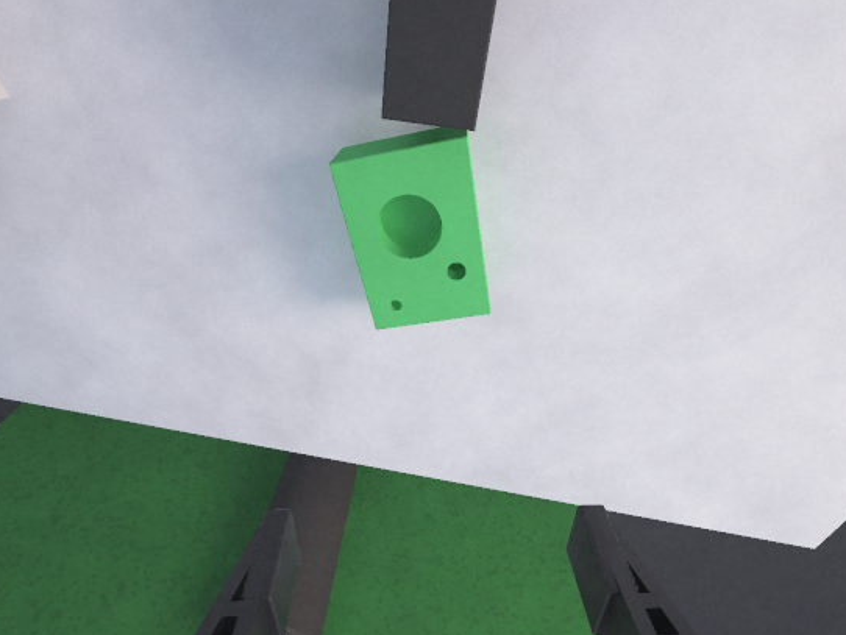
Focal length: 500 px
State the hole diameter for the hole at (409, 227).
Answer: 2.8 cm
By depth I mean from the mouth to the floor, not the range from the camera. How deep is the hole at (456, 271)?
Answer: 1.0 cm
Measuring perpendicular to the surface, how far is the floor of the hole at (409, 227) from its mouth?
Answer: 1.3 cm
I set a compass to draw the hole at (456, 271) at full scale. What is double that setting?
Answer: 0.8 cm
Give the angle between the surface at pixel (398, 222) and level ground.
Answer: 0°
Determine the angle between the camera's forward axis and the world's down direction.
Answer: 29°
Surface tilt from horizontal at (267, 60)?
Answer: 0°
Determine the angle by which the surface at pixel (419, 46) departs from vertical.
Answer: 90°
